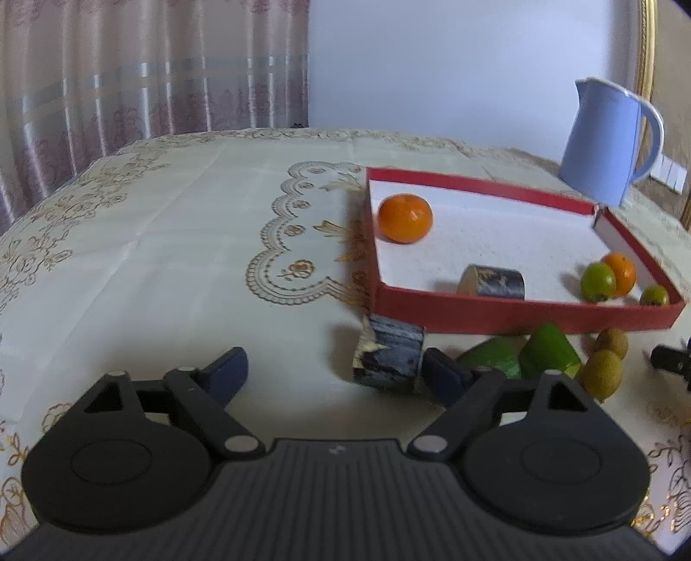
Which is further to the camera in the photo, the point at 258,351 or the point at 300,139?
the point at 300,139

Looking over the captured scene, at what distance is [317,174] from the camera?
0.37 metres

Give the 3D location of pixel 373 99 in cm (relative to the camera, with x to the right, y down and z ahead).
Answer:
(13.4, -65.5, 107.7)

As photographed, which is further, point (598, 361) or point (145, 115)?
point (145, 115)

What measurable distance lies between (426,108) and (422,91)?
67mm

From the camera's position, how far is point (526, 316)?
0.17 meters

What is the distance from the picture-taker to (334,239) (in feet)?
0.85

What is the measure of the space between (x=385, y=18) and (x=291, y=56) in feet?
1.30

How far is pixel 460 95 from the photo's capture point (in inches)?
37.31

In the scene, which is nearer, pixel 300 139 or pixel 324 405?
pixel 324 405

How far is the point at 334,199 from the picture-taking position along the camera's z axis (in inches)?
12.66

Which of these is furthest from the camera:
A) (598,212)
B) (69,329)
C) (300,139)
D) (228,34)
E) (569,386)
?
(228,34)

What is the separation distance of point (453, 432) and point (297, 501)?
0.125ft

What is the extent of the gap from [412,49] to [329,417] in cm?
118.4

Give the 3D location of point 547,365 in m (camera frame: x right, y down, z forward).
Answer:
(0.110, 0.048, 0.137)

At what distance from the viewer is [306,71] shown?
109.9cm

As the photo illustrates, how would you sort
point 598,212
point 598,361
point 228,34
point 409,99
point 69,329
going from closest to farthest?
point 598,361 → point 69,329 → point 598,212 → point 228,34 → point 409,99

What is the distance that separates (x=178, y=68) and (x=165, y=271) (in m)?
0.80

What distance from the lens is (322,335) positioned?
0.590 ft

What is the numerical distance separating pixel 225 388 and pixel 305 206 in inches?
8.54

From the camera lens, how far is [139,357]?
0.15 meters

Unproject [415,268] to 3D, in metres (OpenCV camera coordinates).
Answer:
(0.057, -0.005, 0.231)

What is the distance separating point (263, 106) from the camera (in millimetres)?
1048
